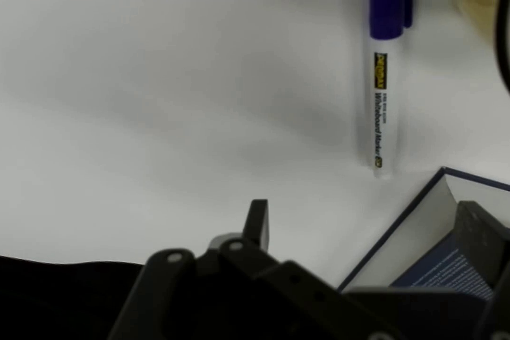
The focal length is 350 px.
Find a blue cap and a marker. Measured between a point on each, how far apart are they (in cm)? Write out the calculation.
Blue cap: at (392, 32), depth ~ 15.7 cm
Marker: at (381, 95), depth ~ 18.0 cm
Gap across the image ~ 2.3 cm
Depth gap = 18.0 - 15.7 = 2.3 cm
Straight-line distance = sqrt(gap across the image**2 + depth gap**2) = sqrt(2.3**2 + 2.3**2) = 3.3 cm
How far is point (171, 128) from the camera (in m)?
0.217
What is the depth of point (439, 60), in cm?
18.2
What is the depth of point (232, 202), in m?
0.266
